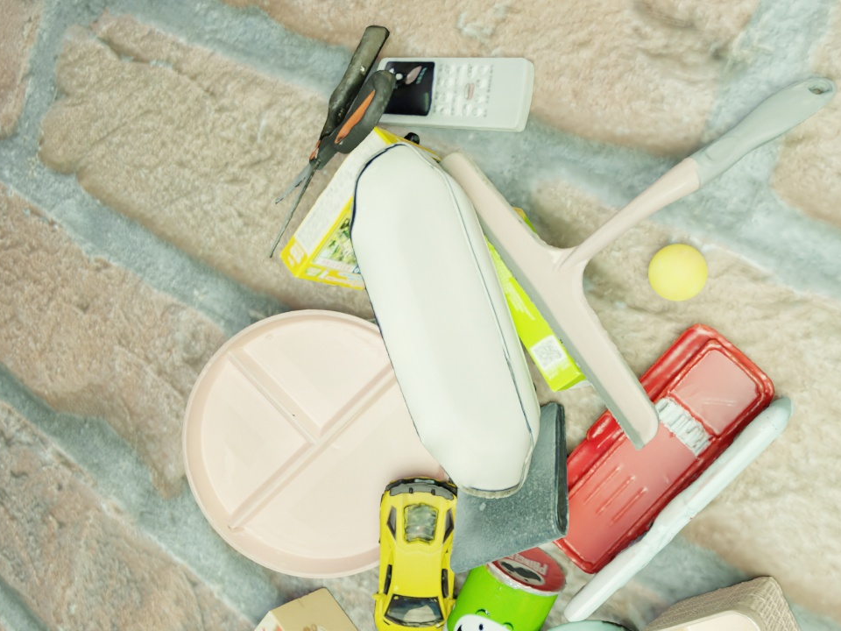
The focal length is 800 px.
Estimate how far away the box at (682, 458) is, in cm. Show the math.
Opposite edges: (787, 397), (564, 620)
Physical size parallel to the image plane ≈ 21.5 cm
Size in pixels = √((787 - 564)² + (620 - 397)²) = 315 px
Depth = focal length · physical size / size in pixels = 800 · 21.5 / 315 = 54.6 cm
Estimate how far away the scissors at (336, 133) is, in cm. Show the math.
Opposite edges: (389, 32), (271, 257)
Physical size parallel to the image plane ≈ 21.6 cm
Size in pixels = √((389 - 271)² + (257 - 32)²) = 254 px
Depth = focal length · physical size / size in pixels = 800 · 21.6 / 254 = 68.0 cm
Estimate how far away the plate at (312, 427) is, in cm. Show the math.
Opposite edges: (312, 310), (312, 578)
Physical size parallel to the image plane ≈ 22.7 cm
Size in pixels = 578 - 310 = 268 px
Depth = focal length · physical size / size in pixels = 800 · 22.7 / 268 = 67.8 cm
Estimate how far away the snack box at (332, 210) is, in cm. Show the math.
Opposite edges: (374, 128), (329, 284)
Physical size parallel to the image plane ≈ 13.7 cm
Size in pixels = √((374 - 329)² + (284 - 128)²) = 162 px
Depth = focal length · physical size / size in pixels = 800 · 13.7 / 162 = 67.7 cm
